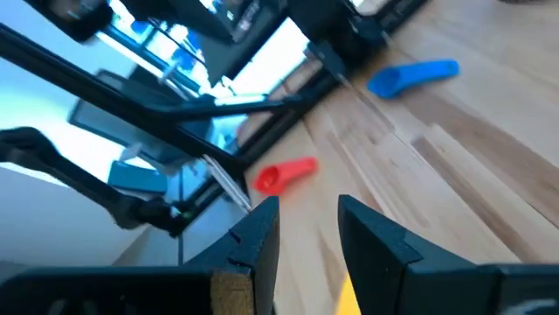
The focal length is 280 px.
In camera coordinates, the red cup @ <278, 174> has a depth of fifty-six centimetres.
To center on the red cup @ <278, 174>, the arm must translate left.
